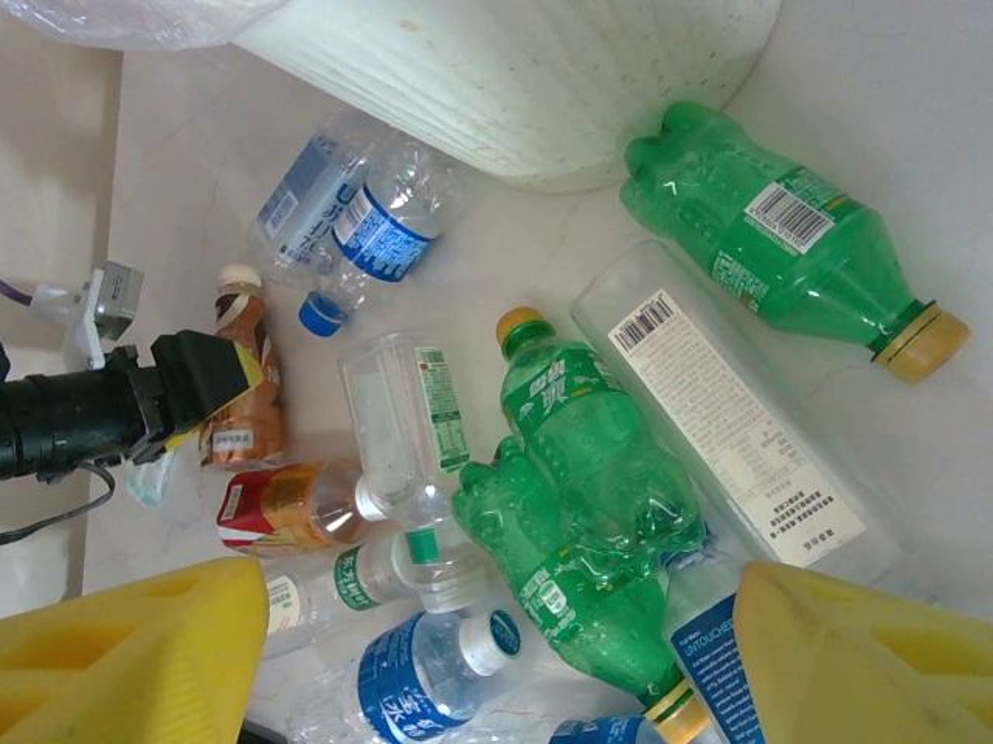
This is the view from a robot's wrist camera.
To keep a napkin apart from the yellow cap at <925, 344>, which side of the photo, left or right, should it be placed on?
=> left
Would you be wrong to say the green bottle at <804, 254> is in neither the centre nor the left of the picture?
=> no
